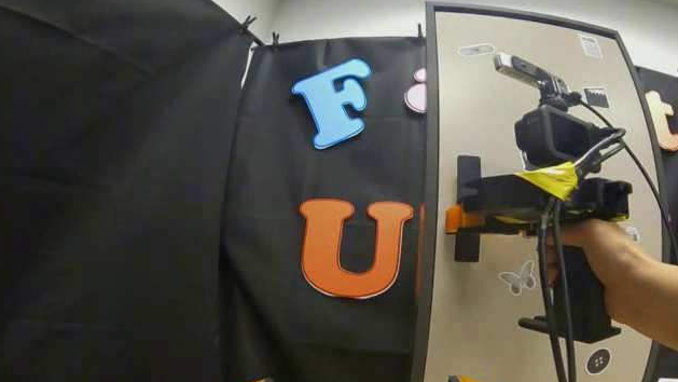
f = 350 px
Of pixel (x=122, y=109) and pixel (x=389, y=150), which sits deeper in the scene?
Pixel (x=389, y=150).

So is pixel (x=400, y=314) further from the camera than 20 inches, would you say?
Yes.

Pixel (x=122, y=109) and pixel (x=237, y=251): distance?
22.3 inches.

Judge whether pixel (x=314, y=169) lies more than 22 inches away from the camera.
Yes.

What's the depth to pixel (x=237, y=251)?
38.4 inches.

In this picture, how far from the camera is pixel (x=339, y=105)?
43.3 inches.

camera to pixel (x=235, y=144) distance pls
43.2 inches.

